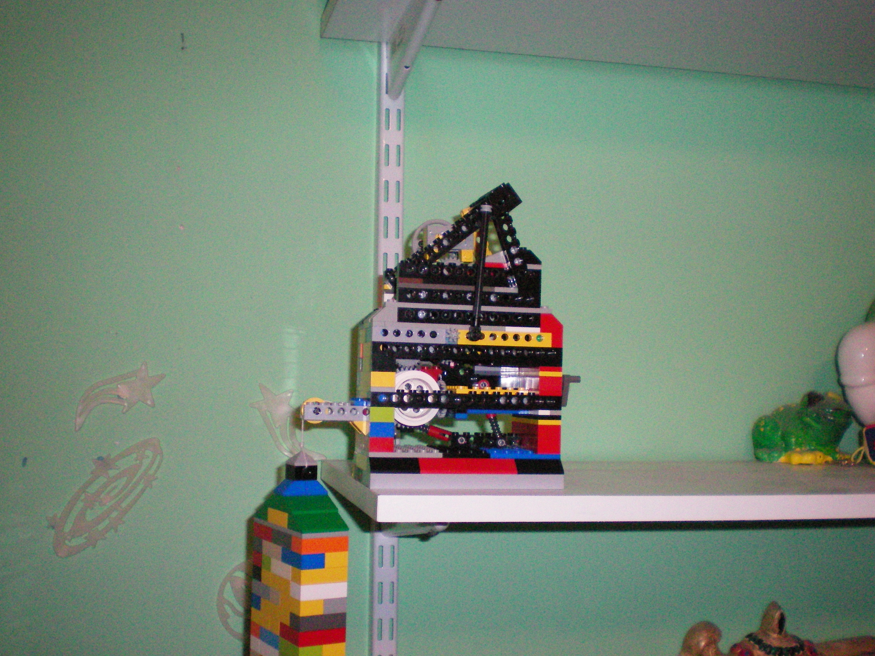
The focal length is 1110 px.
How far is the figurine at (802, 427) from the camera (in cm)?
101.6
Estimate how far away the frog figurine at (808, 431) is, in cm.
101.6
